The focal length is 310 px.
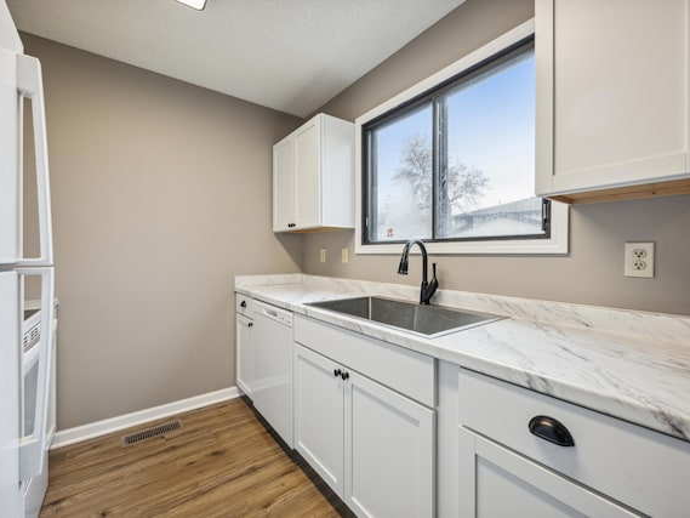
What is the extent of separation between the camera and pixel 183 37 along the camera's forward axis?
1.88 metres

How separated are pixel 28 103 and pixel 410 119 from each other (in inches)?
90.6

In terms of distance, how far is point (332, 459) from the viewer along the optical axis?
4.66ft

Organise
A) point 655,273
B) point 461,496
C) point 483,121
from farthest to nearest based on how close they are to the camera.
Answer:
1. point 483,121
2. point 655,273
3. point 461,496

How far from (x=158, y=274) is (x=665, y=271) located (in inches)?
106

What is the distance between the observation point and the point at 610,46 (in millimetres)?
895

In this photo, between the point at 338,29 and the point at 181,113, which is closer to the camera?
the point at 338,29

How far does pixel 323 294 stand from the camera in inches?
85.1

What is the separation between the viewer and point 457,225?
1769 mm

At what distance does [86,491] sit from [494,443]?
6.40 feet

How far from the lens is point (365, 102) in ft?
7.43

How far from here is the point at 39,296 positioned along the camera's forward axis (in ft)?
6.16

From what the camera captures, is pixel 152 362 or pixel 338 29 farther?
pixel 152 362

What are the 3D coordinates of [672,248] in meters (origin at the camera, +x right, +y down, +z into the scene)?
(1.06, -0.04, 1.03)

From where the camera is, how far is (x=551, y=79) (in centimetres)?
101

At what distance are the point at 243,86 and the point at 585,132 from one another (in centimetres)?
231

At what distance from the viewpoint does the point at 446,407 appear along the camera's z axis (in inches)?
38.0

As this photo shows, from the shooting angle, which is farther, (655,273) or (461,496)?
(655,273)

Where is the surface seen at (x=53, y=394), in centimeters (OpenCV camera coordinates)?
(-166, 77, 176)

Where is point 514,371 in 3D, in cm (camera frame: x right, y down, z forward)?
(42, 28, 77)

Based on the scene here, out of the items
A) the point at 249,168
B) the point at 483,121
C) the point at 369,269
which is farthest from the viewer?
the point at 249,168

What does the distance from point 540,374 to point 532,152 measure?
43.5 inches

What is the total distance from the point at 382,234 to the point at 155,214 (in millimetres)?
1641
